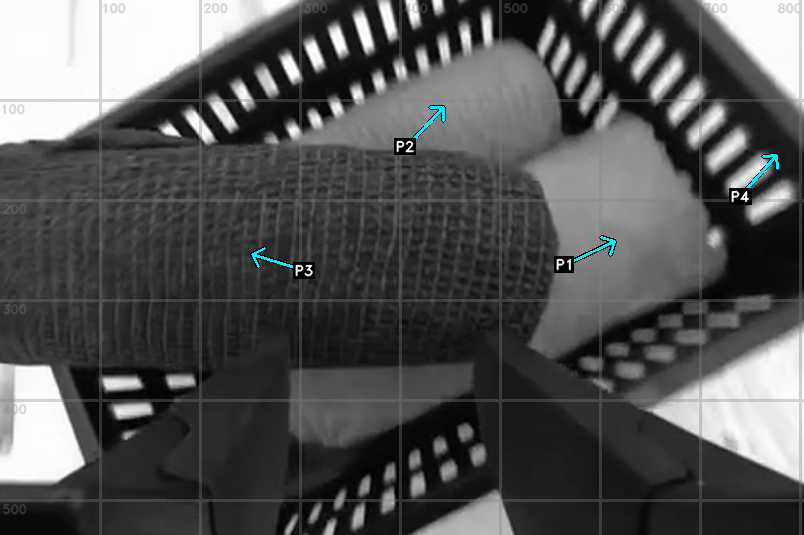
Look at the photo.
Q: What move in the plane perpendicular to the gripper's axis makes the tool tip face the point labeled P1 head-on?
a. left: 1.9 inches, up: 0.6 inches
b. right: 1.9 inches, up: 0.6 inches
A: b
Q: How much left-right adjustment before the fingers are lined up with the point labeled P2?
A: right: 0.7 inches
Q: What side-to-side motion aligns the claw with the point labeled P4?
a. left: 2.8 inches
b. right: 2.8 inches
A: b
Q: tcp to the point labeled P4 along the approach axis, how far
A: 0.5 inches
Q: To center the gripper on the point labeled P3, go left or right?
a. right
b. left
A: b
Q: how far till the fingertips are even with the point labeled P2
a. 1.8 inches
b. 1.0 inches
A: a
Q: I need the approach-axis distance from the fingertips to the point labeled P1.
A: 0.8 inches
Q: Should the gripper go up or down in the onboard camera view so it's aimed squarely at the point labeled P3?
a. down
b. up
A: b
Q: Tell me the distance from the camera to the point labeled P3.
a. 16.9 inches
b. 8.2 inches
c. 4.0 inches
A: c
